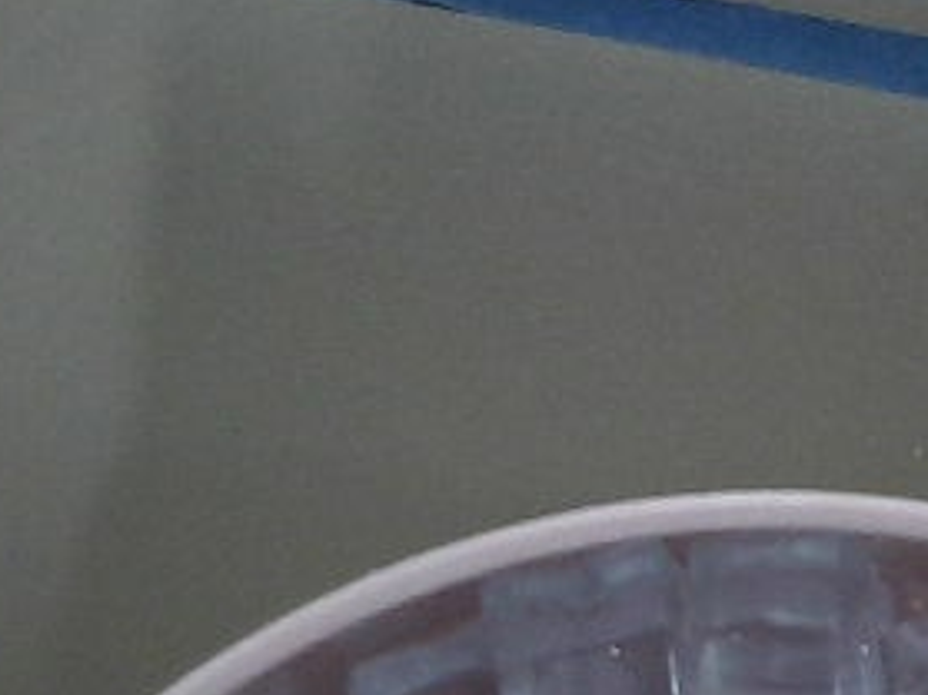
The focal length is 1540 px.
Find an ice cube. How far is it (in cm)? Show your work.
Location: (583, 623)
Endpoints: (494, 659), (668, 630)
Span in pixels = √((668 − 494)² + (659 − 630)²) = 176 px
Physical span ≈ 2.3 cm
Depth = focal length × physical span / span in pixels = 1540 × 2.3 / 176 = 20.1 cm
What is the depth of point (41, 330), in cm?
24.9
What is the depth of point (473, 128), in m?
0.251
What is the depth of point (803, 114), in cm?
25.2
